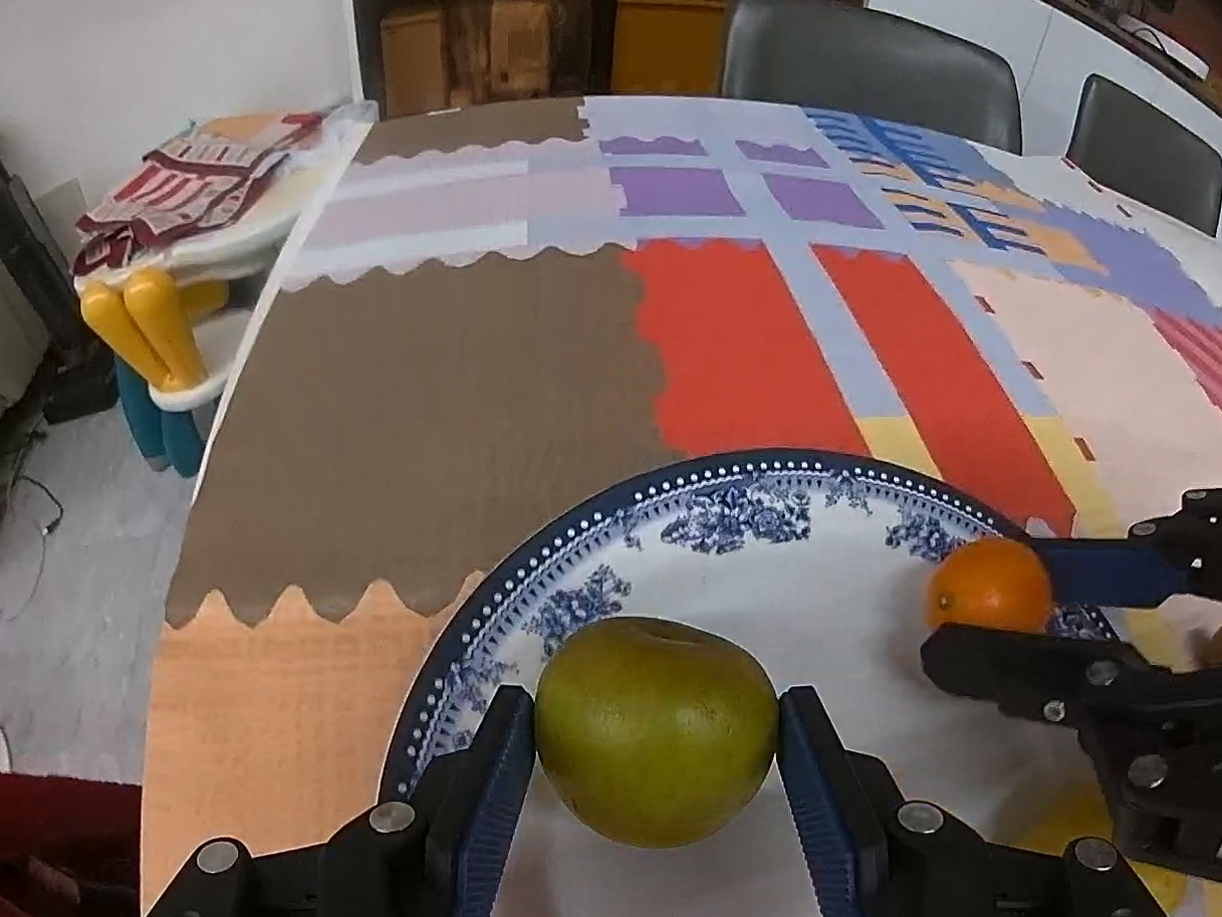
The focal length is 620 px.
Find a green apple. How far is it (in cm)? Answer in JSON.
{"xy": [653, 715], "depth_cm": 9.9}
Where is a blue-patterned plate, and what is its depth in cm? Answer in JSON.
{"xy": [803, 556], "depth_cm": 17.2}
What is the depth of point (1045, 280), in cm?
30.7
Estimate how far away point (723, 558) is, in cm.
16.8
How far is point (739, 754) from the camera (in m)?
0.103
